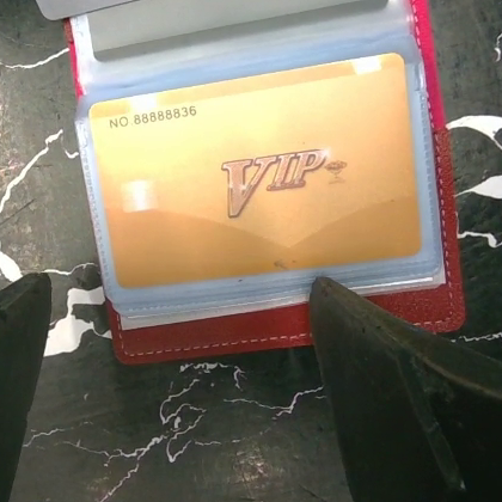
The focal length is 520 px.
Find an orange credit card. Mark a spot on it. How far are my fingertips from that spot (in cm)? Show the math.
Where the fingertips would meet: pixel (177, 288), depth ≈ 14.9 cm
Orange credit card: pixel (256, 169), depth ≈ 14.5 cm
Ahead = object depth − fingertip depth = 14.5 − 14.9 = -0.4 cm
Right of the fingertips ≈ 2.2 cm
Down from the fingertips ≈ -3.4 cm
Straight-line distance = √(ahead² + right² + down²) = √((-0.4)² + 2.2² + (-3.4)²) = 4.1 cm
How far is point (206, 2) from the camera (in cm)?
14.5
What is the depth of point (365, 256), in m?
0.142
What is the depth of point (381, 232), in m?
0.140
